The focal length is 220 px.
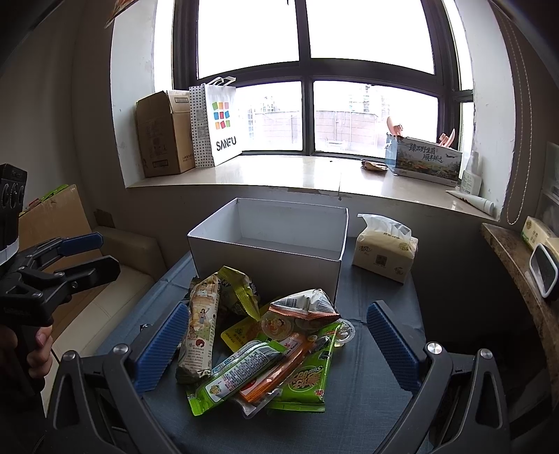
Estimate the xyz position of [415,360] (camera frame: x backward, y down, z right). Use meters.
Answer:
(-0.060, 0.046, 0.054)

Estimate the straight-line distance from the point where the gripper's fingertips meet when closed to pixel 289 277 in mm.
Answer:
229

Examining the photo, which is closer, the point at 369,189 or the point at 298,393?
the point at 298,393

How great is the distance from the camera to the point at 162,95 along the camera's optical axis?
0.656 metres

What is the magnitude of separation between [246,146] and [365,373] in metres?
1.208

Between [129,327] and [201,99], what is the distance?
894mm

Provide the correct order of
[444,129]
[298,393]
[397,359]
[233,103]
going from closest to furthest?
[397,359], [298,393], [444,129], [233,103]

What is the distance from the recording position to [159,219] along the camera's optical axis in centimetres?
82.5

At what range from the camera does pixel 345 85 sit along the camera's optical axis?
2.678 ft

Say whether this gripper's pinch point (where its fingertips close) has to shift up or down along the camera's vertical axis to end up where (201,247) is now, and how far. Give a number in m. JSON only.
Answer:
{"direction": "up", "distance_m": 0.025}

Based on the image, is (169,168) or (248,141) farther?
(248,141)

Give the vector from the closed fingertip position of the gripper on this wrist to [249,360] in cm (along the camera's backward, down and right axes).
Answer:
(-12.2, 11.9, -3.5)

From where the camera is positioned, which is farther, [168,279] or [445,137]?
[445,137]

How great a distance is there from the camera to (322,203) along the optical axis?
0.576m

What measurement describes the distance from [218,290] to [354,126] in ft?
3.307

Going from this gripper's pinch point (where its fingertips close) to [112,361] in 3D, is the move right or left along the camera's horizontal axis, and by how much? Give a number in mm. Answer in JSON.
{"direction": "left", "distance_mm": 63}

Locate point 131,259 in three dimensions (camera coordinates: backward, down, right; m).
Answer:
(-0.894, 0.088, -0.716)

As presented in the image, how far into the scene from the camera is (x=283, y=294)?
0.383 meters

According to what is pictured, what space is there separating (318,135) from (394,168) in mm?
454

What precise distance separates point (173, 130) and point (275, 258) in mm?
771

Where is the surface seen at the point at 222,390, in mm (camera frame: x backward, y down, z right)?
(-212, 182, -65)

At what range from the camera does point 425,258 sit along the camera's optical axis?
0.539 meters

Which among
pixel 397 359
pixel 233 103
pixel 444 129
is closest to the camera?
pixel 397 359

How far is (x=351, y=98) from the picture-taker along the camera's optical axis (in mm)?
843

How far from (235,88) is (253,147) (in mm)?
371

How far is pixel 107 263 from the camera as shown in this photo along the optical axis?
0.118m

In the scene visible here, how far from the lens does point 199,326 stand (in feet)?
0.902
